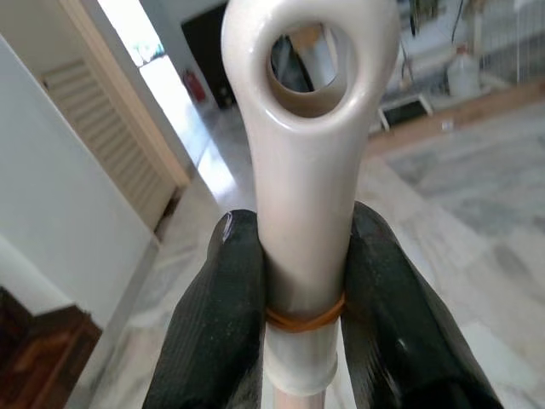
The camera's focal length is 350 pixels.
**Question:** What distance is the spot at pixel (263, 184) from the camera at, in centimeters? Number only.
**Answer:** 6.8

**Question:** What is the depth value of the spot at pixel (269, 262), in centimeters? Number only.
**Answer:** 7.7

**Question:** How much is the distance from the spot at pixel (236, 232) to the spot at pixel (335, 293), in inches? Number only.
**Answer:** 1.1

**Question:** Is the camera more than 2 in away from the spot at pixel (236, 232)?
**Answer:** yes

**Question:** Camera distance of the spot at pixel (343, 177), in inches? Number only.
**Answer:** 2.5

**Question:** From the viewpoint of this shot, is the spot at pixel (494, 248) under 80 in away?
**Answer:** yes

